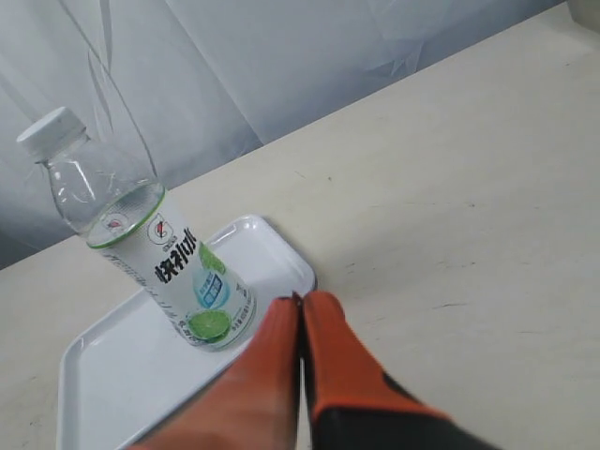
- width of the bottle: 6 cm
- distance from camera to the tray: 45 cm
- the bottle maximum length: 23 cm
